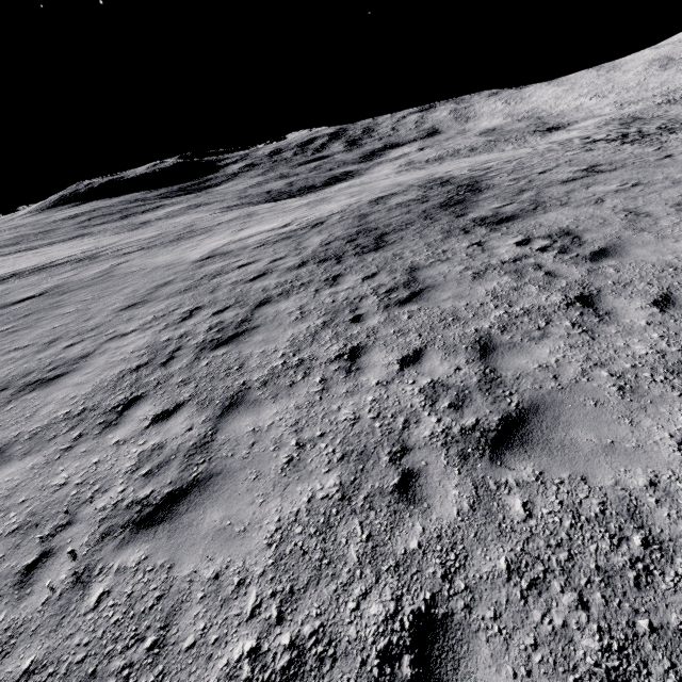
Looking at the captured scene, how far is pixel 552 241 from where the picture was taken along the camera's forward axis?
8.59 metres

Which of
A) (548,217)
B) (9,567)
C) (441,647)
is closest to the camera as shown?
(441,647)

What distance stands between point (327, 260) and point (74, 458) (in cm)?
829

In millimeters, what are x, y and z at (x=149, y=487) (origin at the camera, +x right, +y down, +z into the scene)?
(-2421, 1855, 4316)

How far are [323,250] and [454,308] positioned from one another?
6.82m

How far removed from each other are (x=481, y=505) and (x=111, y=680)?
133 inches

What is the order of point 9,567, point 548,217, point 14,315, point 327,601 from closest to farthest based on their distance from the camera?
point 327,601 → point 9,567 → point 548,217 → point 14,315

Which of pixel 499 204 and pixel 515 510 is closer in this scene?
pixel 515 510

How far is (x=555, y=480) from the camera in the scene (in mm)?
3334

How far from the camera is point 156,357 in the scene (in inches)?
297

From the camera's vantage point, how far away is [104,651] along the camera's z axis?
287 centimetres

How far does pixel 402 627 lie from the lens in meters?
2.61

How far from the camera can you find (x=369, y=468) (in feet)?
12.7

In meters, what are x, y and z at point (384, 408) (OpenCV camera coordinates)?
(0.59, 0.92, 4.66)

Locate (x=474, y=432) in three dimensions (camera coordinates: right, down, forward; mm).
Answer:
(1573, 1072, 4012)

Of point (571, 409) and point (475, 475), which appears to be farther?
point (571, 409)

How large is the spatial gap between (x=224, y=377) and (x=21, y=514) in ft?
10.2

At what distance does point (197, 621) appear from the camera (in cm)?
292

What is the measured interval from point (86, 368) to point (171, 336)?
1.89 meters

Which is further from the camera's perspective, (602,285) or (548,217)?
(548,217)

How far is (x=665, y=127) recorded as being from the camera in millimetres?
24031

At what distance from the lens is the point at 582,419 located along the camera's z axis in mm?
3865

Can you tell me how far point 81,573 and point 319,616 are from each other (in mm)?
2605
